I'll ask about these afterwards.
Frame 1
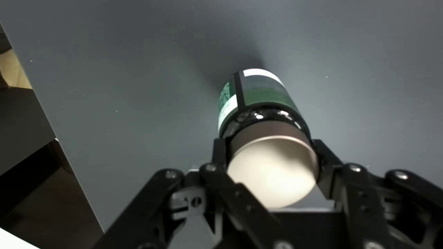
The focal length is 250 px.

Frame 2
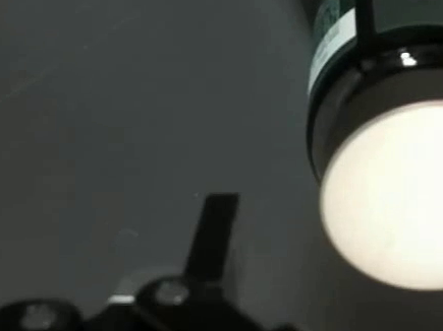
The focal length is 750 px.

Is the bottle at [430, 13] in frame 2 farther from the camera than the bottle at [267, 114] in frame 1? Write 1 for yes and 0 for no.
1
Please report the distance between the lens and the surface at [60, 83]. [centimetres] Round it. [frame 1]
about 30 centimetres
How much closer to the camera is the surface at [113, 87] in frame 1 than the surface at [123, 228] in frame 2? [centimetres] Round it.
5 centimetres
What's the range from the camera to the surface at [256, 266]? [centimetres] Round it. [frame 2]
about 34 centimetres
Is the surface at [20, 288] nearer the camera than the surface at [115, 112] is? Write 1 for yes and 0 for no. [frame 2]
0
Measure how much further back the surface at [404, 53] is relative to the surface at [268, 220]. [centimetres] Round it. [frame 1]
about 19 centimetres
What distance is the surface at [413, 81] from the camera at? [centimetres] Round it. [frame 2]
about 17 centimetres
